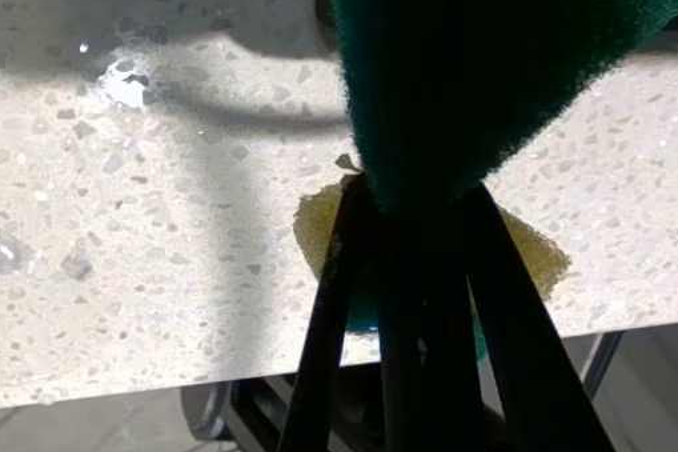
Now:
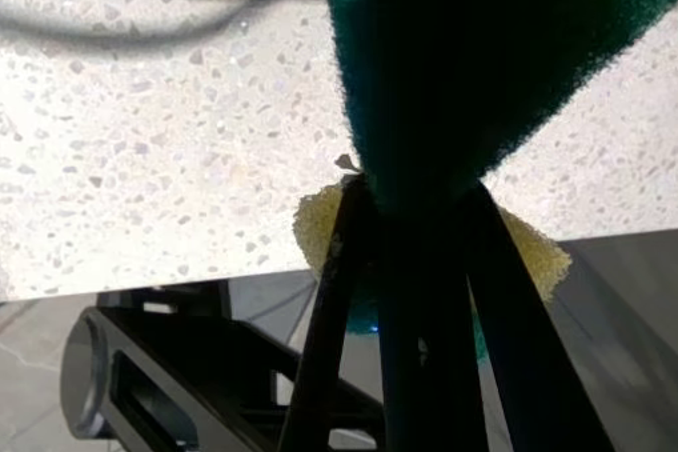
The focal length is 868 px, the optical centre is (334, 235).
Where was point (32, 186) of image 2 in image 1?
[185, 275]
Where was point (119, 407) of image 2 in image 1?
[237, 410]
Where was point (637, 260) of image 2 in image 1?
out of view
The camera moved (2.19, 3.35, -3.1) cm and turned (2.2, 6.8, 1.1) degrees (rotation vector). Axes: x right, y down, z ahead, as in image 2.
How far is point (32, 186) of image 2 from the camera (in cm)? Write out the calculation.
In image 1: (185, 275)
Lens distortion: small
With the camera's turn undone = (185, 275) rotated by (-2.2, -6.8, -1.1) degrees = (77, 314)
Parallax in y = 314 - 186 = 128 px
Pixels from centre = 314 - 235 = 79 px
Depth = (focal length · move down - pixels from centre · move ahead) / parallax = (868 · 3.35 - 79 · (-3.1)) / 128 = (2907.8 - (-244.9)) / 128 = 3152.7 / 128 = 24.6 cm
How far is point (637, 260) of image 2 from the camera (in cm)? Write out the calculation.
In image 1: out of view, so can't triangulate
Estimated depth ≈ 76.9 cm
